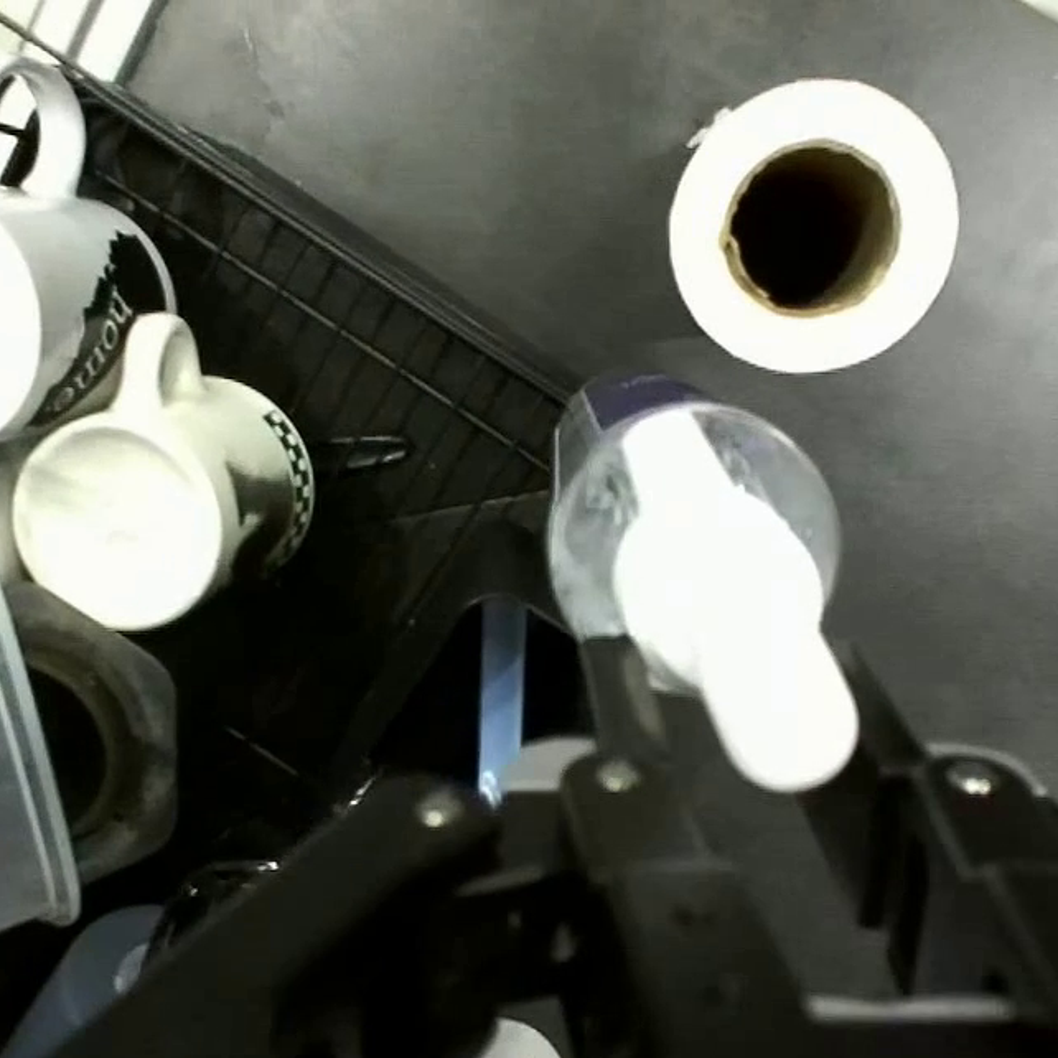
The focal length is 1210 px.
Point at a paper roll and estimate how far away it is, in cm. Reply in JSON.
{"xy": [811, 211], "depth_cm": 32.5}
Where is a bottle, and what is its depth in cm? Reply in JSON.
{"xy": [694, 508], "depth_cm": 18.1}
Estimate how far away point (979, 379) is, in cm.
47.9
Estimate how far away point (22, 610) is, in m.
0.375
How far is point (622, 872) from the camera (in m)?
0.103
